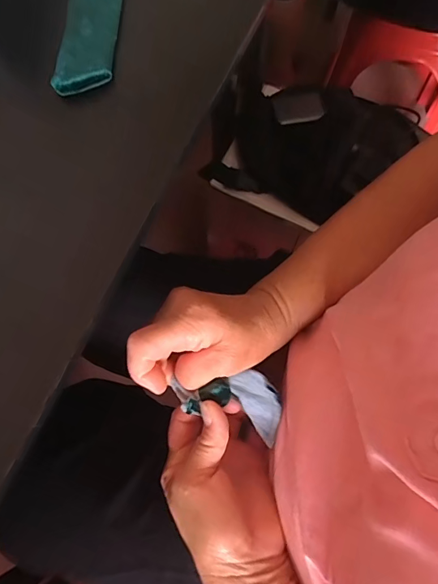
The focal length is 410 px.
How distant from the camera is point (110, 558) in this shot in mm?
344

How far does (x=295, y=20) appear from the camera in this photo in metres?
1.18

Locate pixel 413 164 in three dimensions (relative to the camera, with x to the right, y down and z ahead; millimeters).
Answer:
(159, -104, 335)

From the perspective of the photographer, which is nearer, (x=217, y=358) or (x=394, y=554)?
(x=394, y=554)

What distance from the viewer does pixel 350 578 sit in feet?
0.65

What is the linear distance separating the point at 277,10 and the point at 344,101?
749mm

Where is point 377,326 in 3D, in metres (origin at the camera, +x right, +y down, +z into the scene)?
(0.092, 0.020, 0.239)

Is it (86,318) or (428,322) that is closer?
(428,322)

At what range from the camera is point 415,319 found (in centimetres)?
21.6

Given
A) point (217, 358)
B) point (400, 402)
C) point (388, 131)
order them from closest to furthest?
point (400, 402) < point (217, 358) < point (388, 131)

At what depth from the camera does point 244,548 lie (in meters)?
0.26

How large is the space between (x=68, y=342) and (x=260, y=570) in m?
0.20

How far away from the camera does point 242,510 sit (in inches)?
10.89

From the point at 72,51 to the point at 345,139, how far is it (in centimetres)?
40.8

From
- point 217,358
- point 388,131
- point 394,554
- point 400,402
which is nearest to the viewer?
point 394,554

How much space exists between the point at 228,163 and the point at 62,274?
400 mm

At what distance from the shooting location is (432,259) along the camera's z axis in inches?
8.80

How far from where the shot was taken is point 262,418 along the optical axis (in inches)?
12.34

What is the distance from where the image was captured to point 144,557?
1.116ft

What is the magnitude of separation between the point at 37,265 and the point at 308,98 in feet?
1.66

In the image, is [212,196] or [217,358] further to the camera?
[212,196]

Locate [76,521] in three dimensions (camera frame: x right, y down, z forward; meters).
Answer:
(-0.126, 0.201, 0.355)

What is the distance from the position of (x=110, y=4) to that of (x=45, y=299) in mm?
257
